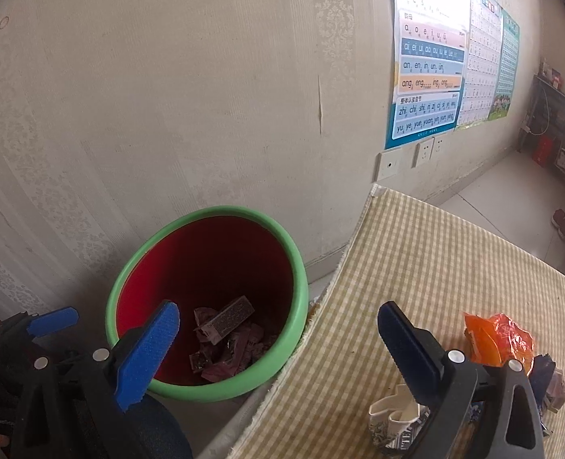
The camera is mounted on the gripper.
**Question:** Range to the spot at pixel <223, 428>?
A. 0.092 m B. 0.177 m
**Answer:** B

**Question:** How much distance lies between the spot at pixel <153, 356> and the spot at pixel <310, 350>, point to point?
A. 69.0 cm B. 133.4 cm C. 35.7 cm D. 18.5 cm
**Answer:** D

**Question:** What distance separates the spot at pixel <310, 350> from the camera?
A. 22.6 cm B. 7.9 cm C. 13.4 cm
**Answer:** A

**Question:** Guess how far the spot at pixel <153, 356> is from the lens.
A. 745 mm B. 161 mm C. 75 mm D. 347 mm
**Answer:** C

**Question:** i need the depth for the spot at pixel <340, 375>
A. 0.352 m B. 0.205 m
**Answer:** B

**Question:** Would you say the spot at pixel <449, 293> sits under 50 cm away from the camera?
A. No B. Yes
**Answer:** B

